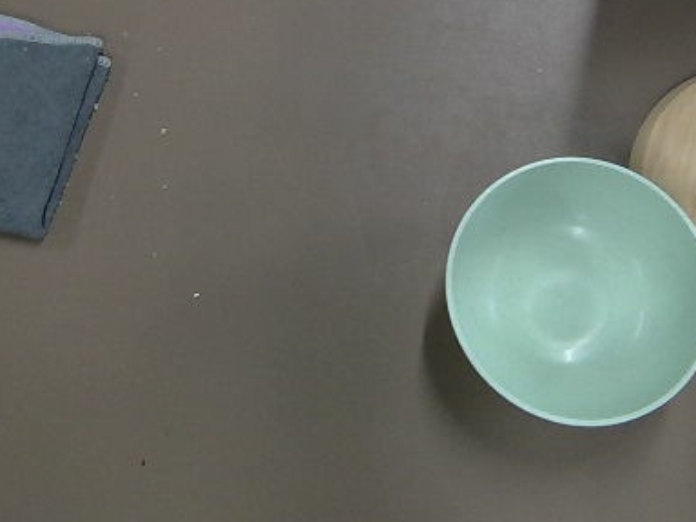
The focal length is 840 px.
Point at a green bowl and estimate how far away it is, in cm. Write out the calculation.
Location: (580, 278)
Endpoints: (580, 158), (580, 425)
Span in the image = 425 - 158 = 267 px
True span ≈ 13.4 cm
Distance from the camera = focal length · true span / span in the image = 840 · 13.4 / 267 = 42.2 cm
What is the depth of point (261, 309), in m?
0.473
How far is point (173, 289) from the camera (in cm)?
47.8
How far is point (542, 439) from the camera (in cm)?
45.1
